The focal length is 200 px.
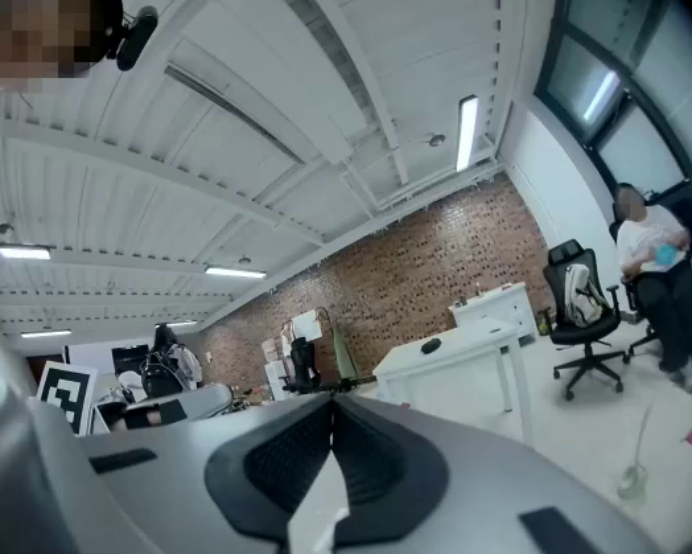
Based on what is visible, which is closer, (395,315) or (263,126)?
(263,126)

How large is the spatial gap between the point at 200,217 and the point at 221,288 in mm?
2691

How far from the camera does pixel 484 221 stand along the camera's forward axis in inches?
106.54

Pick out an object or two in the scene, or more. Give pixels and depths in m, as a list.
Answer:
- case [432,345]: 1.044 m

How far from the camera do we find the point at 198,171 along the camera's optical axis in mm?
1561

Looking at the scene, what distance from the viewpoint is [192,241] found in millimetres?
2399

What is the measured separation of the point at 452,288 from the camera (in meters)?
2.81

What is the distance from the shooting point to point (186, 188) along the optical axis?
4.938 feet

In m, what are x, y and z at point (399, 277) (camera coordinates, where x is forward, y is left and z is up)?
(3.149, -0.851, 0.006)

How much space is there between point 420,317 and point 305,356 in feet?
6.04

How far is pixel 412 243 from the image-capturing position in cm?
312.2

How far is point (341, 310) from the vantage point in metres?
3.49

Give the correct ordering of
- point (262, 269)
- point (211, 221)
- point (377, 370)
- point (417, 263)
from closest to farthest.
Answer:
point (377, 370)
point (211, 221)
point (417, 263)
point (262, 269)

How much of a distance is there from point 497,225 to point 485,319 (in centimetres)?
217.0

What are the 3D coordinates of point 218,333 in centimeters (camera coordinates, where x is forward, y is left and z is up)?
(496.7, 368.4, -159.6)

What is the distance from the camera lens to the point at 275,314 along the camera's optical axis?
13.438 feet

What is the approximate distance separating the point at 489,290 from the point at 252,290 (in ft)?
15.30

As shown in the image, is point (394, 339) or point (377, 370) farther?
point (394, 339)
